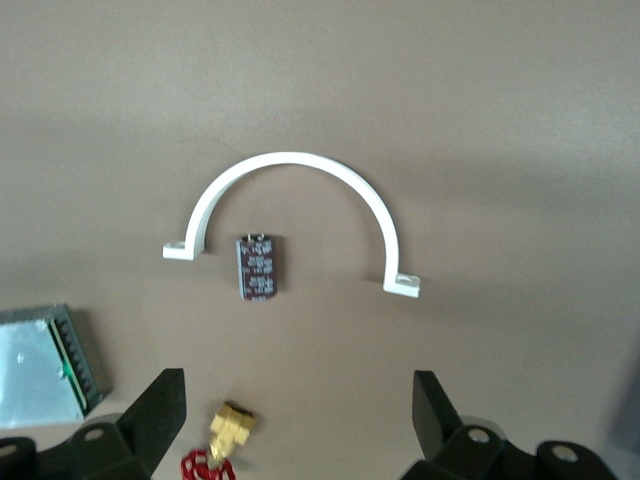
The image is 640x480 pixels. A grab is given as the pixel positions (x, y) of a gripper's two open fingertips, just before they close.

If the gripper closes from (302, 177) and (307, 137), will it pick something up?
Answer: Yes

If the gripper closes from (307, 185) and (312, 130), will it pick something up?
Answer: Yes

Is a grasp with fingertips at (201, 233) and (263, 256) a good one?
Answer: No

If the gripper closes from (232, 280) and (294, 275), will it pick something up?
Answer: Yes

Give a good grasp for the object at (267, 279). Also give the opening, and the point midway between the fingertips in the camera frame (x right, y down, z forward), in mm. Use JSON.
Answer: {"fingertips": [[232, 263], [291, 263]], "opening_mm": 49, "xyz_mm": [-49, 16, 311]}

